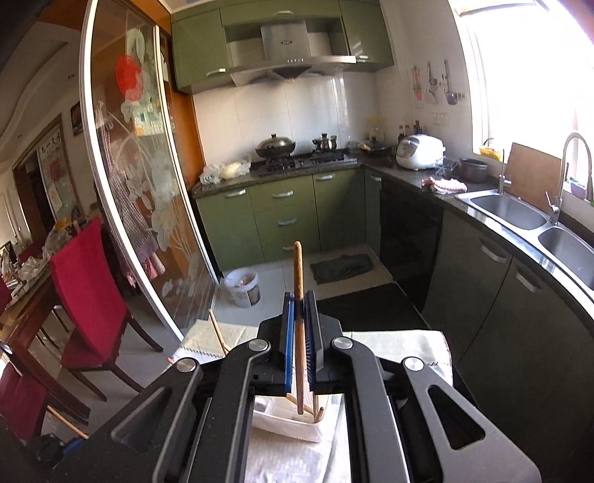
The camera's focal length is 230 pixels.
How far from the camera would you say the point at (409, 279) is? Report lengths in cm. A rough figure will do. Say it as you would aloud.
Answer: one hundred twenty-five centimetres
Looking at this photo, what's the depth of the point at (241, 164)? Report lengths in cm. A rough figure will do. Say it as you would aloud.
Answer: one hundred seventy-four centimetres
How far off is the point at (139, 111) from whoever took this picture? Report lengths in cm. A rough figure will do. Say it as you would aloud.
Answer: eighty-two centimetres
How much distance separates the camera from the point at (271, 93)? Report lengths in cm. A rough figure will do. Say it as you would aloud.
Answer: one hundred sixty-nine centimetres
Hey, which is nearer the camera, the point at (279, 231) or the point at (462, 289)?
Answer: the point at (462, 289)
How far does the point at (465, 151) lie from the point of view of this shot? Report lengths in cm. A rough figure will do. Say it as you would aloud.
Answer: one hundred eight centimetres
